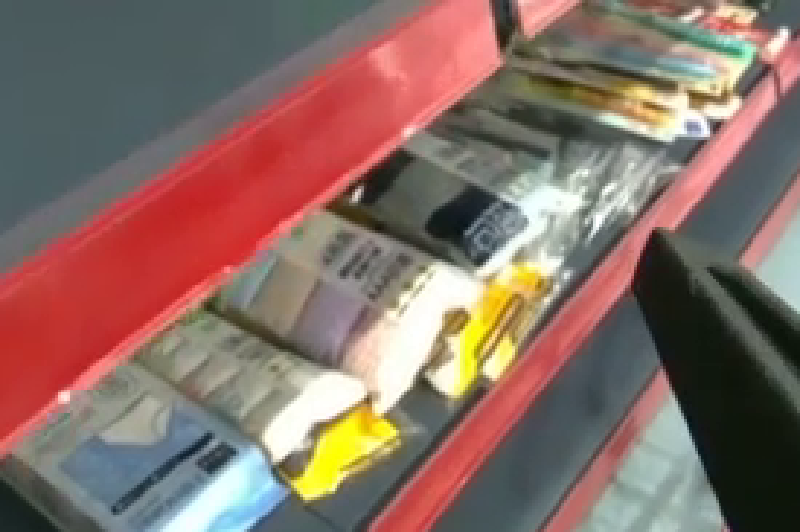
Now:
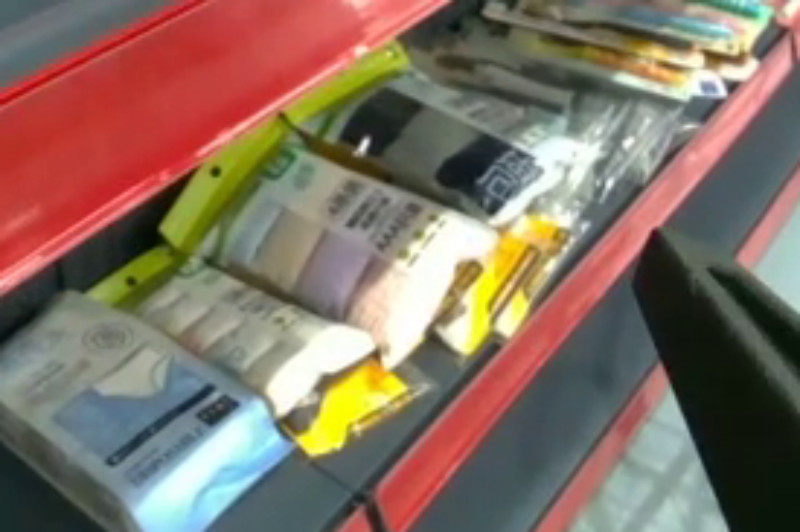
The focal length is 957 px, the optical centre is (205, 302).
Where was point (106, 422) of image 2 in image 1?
[110, 470]
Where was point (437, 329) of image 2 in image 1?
[426, 375]
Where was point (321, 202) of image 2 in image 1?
[316, 251]
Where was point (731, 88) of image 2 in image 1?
[715, 127]
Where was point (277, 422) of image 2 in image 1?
[273, 468]
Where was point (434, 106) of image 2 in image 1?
[425, 157]
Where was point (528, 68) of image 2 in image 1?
[516, 111]
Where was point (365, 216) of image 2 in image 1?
[357, 266]
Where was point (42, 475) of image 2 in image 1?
[50, 518]
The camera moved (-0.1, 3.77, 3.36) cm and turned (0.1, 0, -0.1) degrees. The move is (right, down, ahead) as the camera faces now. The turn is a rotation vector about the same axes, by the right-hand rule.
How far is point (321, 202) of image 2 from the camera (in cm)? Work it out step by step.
Match in image 1: (316, 251)
Lens distortion: small
Without the rotation = (316, 251) rotated by (-0.1, 0, 0.1) degrees = (316, 253)
Shift in y = 253 - 202 = 51 px
Pixels from centre = 253 - 302 = -49 px
Depth = (focal length × move down - pixels from centre × move ahead) / shift = (957 × 3.77 - (-49) × 3.36) / 51 = (3607.89 - (-164.64)) / 51 = 3772.53 / 51 = 74.0 cm
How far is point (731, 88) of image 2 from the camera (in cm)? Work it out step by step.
Match in image 1: (715, 127)
Lens distortion: small
Without the rotation = (715, 127) rotated by (-0.1, 0, 0.1) degrees = (715, 130)
Shift in y = 130 - 88 = 42 px
Pixels from centre = 130 - 302 = -172 px
Depth = (focal length × move down - pixels from centre × move ahead) / shift = (957 × 3.77 - (-172) × 3.36) / 42 = (3607.89 - (-577.92)) / 42 = 4185.81 / 42 = 99.7 cm
